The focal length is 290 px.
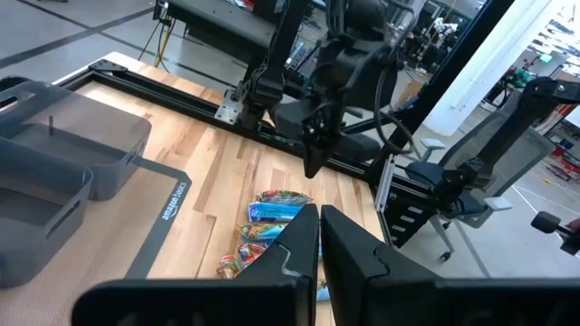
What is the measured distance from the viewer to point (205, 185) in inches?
21.80

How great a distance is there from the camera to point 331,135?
413 mm

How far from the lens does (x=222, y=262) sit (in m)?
0.426

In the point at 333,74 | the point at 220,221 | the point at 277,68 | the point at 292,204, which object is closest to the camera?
the point at 333,74

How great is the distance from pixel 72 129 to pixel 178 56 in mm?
2693

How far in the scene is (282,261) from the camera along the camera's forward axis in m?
0.064

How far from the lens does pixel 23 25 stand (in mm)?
2243

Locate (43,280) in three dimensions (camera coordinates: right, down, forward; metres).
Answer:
(-0.286, 0.132, 0.334)

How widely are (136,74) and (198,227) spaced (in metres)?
0.465

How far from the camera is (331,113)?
39.8 cm

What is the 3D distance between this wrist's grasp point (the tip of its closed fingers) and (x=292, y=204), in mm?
473

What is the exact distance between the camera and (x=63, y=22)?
8.284ft

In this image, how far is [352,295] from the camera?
6.7 centimetres

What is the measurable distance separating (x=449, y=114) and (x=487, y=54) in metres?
0.801

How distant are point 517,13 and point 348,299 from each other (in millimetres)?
4378

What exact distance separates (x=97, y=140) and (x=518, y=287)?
24.45 inches

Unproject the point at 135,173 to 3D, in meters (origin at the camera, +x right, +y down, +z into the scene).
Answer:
(-0.272, 0.013, 0.506)

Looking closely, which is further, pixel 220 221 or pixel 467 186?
pixel 467 186

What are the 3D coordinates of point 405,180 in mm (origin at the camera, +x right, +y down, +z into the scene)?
(332, 44, 859)

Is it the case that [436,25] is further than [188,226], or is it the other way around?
[436,25]

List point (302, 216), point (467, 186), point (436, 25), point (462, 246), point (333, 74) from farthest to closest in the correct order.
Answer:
point (436, 25), point (462, 246), point (467, 186), point (333, 74), point (302, 216)

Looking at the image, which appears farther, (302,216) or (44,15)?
(44,15)

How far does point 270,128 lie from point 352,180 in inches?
10.09

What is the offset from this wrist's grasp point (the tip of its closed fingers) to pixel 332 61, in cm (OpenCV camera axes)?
(4.2, -15.7, 27.6)

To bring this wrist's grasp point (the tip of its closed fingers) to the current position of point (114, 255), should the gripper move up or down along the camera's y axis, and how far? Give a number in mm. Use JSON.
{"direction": "down", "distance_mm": 101}

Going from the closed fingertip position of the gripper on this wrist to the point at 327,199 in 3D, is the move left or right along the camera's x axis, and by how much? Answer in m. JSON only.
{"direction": "right", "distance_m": 0.071}

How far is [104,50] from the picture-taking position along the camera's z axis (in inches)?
96.64
